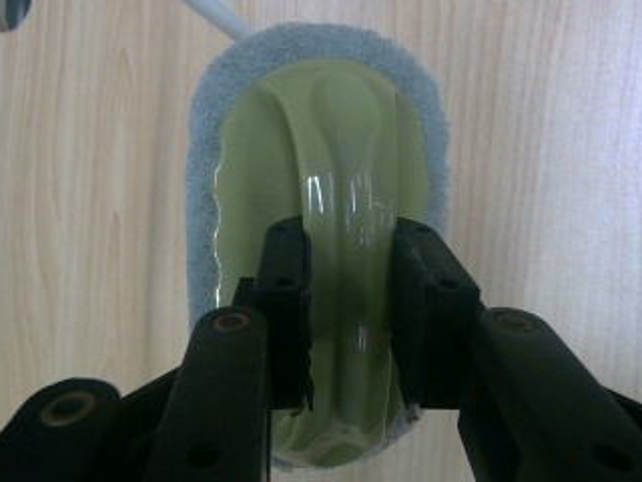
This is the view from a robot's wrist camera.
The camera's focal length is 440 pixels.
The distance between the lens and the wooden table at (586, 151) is 7.4 in.
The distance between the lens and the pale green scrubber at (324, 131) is 4.0 in.
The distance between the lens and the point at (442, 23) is 8.0 in.
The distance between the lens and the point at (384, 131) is 4.2 in.
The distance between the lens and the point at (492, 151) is 7.8 in.
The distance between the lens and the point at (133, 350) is 10.6 in.
